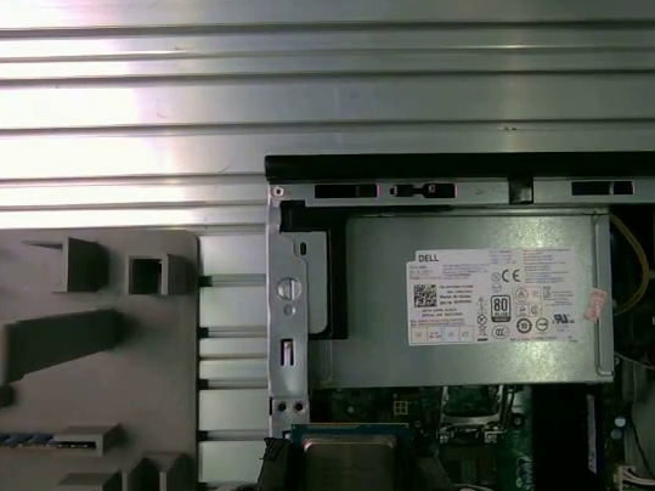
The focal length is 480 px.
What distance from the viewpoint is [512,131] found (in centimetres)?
38.5

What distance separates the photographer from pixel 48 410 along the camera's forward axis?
1.171 ft

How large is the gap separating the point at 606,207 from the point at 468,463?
0.22 meters

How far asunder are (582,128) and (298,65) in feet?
0.76

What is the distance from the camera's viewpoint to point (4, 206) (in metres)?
0.38

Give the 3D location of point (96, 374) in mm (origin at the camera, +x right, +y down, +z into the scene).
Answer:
(-177, 99, 360)

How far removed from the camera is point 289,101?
1.265ft

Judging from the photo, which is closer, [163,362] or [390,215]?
[390,215]

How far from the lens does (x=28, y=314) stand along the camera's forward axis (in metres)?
0.36

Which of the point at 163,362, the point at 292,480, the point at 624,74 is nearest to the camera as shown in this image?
the point at 292,480

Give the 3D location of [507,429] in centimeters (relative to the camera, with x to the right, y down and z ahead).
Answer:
(13.3, 13.6, 34.9)

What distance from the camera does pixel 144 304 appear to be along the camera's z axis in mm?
366

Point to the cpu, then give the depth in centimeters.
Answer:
(348,483), 14.4 centimeters

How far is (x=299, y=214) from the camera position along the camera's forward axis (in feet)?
0.68

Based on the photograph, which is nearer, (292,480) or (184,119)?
(292,480)

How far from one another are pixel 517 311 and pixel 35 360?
24.7 cm

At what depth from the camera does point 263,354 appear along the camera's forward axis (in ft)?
1.21
